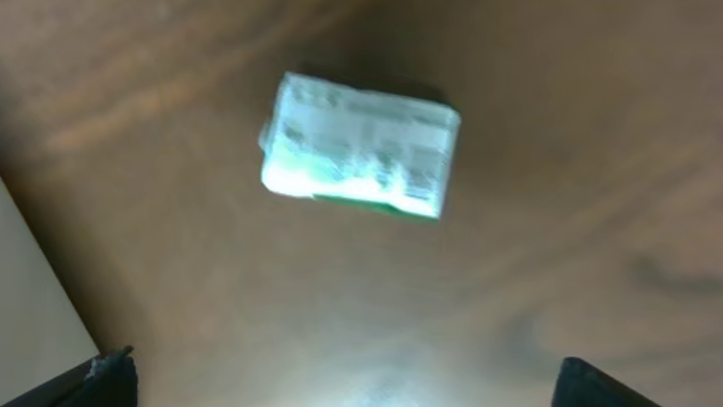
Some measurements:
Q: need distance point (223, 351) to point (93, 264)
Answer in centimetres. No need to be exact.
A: 9 cm
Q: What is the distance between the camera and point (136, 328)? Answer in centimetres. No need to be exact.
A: 26 cm
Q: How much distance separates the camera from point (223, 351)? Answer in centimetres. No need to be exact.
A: 26 cm
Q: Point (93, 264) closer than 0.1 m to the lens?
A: no
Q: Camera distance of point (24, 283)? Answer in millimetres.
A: 237 mm
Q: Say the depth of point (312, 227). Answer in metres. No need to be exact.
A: 0.26 m
